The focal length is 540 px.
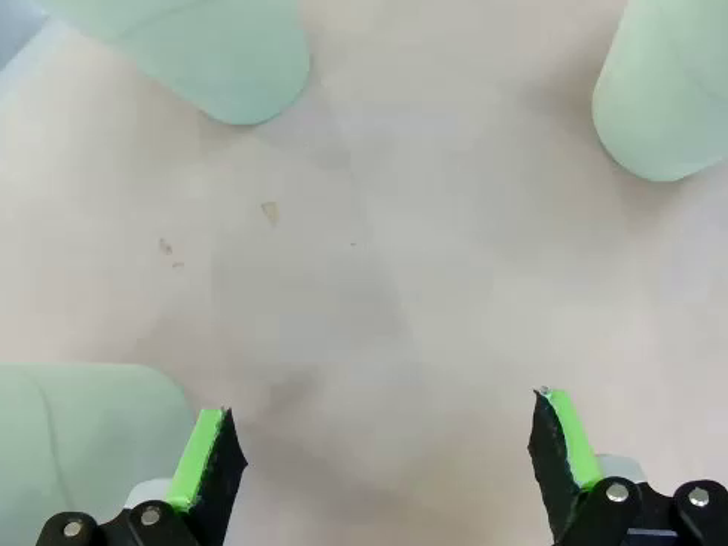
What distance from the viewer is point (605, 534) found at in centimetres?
7.8

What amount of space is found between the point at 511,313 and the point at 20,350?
0.275 metres

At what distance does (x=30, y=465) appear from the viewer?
0.126 m

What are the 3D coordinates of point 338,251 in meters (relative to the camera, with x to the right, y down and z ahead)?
(-0.012, -0.010, 0.253)

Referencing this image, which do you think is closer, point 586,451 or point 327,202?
point 586,451

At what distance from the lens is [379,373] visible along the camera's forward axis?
0.244 meters

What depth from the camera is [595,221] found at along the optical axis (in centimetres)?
23.6

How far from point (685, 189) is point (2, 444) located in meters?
0.292

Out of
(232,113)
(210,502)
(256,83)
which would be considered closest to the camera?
(210,502)

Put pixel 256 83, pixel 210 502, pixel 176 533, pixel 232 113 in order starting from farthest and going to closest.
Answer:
pixel 232 113
pixel 256 83
pixel 210 502
pixel 176 533

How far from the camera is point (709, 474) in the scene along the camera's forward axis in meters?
0.215

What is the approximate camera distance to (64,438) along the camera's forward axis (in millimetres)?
147

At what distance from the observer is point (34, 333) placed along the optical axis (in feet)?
0.898

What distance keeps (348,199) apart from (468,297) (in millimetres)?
73

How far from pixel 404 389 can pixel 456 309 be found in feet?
0.142

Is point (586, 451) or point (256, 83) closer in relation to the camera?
point (586, 451)

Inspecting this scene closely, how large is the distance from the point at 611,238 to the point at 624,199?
0.066ft

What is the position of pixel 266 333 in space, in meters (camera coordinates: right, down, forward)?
(-0.046, 0.029, 0.254)

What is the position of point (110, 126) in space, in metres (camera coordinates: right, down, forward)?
(-0.145, -0.084, 0.280)

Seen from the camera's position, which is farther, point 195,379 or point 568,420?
point 195,379

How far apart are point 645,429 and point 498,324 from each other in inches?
3.51

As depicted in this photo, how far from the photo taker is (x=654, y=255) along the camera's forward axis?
23.0 cm

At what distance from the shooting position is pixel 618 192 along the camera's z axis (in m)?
0.236
